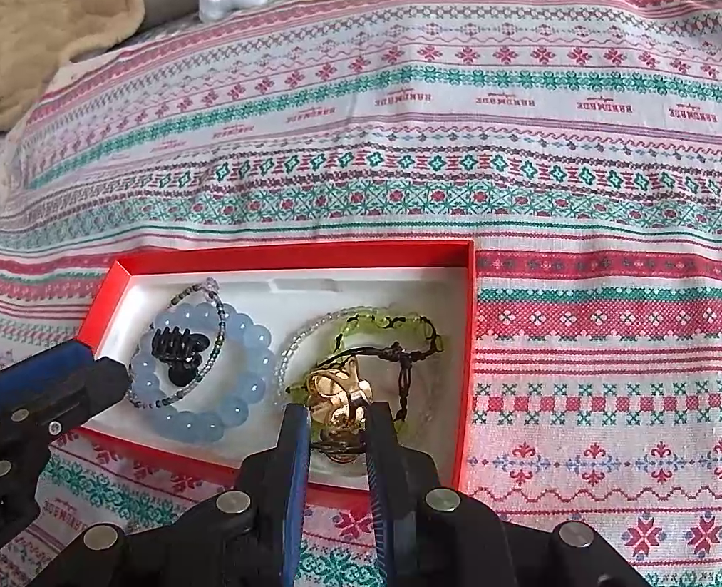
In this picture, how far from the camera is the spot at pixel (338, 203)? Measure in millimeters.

247 mm.

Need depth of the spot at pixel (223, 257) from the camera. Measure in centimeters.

19.3 cm.

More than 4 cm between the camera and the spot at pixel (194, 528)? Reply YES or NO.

YES.

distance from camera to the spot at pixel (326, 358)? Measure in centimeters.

16.8 cm.

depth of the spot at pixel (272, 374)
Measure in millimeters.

169 mm.

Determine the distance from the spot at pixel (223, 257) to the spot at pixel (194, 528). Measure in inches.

5.7 in.

